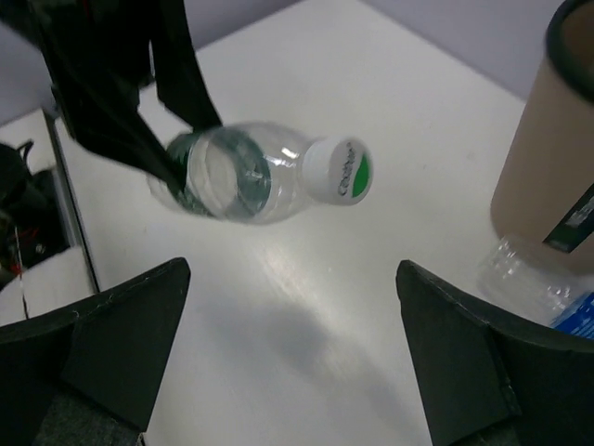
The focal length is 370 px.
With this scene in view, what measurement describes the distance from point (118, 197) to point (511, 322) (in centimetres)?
63.5

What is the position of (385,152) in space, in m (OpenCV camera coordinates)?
(0.124, -0.104, 0.564)

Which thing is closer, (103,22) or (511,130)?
(103,22)

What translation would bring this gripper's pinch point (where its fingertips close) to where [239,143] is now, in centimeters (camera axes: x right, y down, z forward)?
(-3.6, -6.8, 8.3)

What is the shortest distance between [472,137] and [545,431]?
22.07 inches

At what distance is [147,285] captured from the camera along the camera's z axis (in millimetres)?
112

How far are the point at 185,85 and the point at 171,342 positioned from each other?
0.195m

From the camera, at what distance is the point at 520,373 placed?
6.3 cm

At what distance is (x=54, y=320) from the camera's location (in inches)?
3.29

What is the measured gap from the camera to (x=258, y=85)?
27.63 inches

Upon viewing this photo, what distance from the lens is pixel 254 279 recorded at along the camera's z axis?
483 millimetres

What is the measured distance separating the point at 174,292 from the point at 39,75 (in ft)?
2.728

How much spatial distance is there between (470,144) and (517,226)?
18.5 centimetres

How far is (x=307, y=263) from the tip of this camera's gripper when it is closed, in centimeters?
33.7

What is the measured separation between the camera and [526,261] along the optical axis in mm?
430

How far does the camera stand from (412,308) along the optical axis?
0.128m

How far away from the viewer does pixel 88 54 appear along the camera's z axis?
204 millimetres

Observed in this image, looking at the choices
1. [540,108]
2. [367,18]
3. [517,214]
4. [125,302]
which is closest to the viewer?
[125,302]

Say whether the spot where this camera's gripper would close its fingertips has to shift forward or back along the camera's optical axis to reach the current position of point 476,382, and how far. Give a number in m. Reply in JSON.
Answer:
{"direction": "back", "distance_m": 0.070}

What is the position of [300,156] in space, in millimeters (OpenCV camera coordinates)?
(-3, -37, 211)

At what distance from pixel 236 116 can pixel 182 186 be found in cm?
44.8

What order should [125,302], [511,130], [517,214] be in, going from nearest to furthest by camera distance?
[125,302] → [517,214] → [511,130]

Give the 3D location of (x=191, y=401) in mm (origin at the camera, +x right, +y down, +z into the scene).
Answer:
(-130, 208, 414)

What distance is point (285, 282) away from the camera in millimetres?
474

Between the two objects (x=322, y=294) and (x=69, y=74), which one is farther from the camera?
(x=322, y=294)

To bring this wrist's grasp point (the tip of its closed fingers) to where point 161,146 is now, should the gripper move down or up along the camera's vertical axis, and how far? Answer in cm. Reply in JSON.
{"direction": "up", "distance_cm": 6.8}
